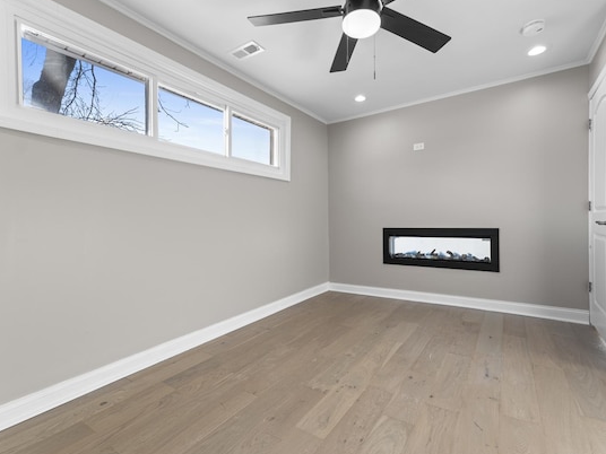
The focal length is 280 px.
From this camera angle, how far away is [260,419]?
159cm

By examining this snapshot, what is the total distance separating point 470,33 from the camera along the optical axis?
2.29 meters

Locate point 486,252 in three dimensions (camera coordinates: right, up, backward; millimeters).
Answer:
(2230, -306, -3264)

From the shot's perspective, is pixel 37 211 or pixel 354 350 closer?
pixel 37 211

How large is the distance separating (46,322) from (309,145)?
3.35 meters

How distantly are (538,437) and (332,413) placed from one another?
103 cm

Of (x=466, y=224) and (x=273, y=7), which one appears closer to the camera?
(x=273, y=7)

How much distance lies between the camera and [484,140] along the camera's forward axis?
323 centimetres

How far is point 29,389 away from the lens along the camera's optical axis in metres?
1.72

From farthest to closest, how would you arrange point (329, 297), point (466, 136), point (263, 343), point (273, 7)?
point (329, 297) > point (466, 136) > point (263, 343) > point (273, 7)

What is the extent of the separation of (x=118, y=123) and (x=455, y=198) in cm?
357

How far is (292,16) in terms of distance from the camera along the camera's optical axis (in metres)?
1.75

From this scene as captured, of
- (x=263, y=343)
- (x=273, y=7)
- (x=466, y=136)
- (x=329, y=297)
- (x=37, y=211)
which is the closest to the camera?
(x=37, y=211)

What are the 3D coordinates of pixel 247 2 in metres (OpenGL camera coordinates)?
(-0.40, 1.64, -2.05)

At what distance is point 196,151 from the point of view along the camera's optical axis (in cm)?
261

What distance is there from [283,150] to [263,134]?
12.3 inches

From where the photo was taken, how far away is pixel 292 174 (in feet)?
12.4

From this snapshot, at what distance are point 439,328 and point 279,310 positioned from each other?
1810mm

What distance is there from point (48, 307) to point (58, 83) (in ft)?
4.71

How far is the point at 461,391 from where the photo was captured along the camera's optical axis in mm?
1743

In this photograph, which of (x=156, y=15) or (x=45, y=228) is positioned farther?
(x=156, y=15)

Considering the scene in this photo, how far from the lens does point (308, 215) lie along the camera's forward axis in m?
4.07

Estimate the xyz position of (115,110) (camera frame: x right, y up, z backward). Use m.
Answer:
(-1.40, 0.88, -2.18)
